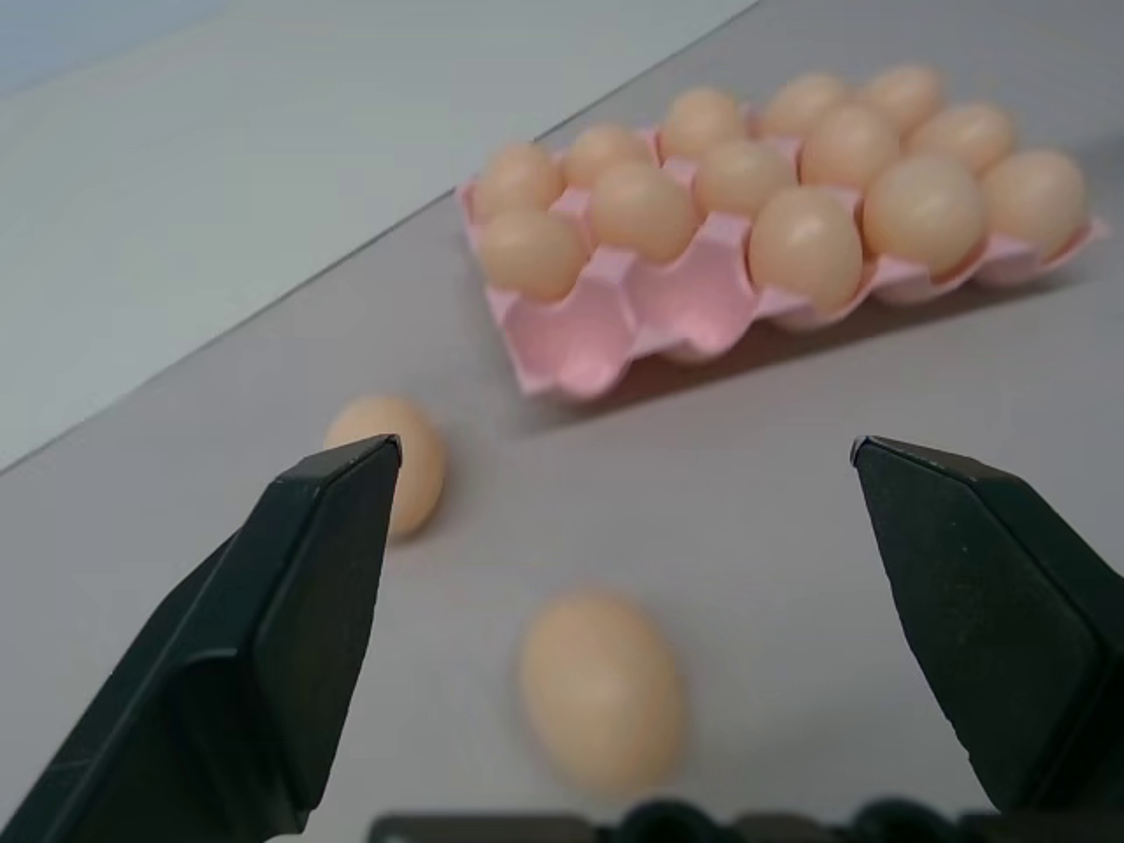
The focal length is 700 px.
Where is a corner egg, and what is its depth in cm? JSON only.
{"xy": [805, 244], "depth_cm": 23.2}
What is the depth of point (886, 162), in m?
0.265
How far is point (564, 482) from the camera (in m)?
0.228
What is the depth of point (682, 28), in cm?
44.7
